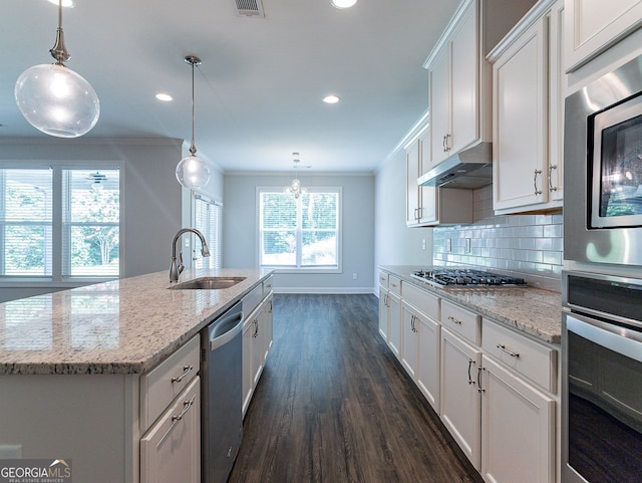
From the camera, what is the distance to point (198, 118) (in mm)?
3986

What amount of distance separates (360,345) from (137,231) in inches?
143

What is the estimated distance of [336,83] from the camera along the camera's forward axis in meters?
3.05

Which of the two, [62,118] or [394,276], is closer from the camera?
[62,118]

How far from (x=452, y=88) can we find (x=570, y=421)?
198 centimetres

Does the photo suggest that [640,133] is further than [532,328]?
No

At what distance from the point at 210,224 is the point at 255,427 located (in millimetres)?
4764

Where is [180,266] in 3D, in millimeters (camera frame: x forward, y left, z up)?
(2570, 1089, -194)

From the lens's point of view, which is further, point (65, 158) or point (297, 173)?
point (297, 173)

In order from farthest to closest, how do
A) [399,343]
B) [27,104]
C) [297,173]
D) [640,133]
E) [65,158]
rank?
[297,173], [65,158], [399,343], [27,104], [640,133]

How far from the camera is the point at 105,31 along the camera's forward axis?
2312 mm

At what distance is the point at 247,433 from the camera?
6.81ft

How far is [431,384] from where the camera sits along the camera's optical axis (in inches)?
86.4

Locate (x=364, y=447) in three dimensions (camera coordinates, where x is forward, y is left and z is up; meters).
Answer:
(1.94, -0.25, -1.20)

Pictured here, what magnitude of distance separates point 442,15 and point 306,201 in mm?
5253

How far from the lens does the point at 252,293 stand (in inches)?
89.7

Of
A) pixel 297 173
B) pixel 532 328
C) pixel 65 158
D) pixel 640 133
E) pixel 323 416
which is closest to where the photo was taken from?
pixel 640 133

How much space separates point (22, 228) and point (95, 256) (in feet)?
3.77

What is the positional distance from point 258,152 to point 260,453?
4.59m

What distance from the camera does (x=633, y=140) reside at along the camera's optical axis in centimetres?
82

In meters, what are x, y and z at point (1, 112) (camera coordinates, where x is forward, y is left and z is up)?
(3.88, 3.73, 1.50)

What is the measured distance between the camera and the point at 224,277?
280cm

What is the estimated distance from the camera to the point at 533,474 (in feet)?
3.89
